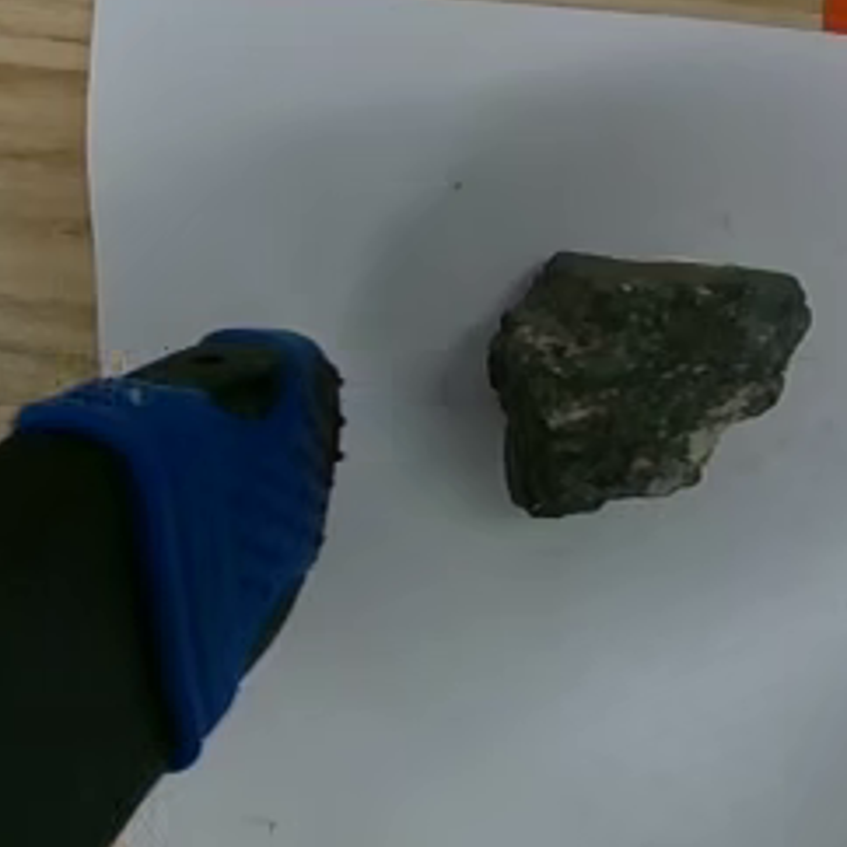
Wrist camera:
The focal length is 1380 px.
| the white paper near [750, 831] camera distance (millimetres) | 144 |
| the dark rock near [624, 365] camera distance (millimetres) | 109 |
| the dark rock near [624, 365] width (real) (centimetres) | 2 |
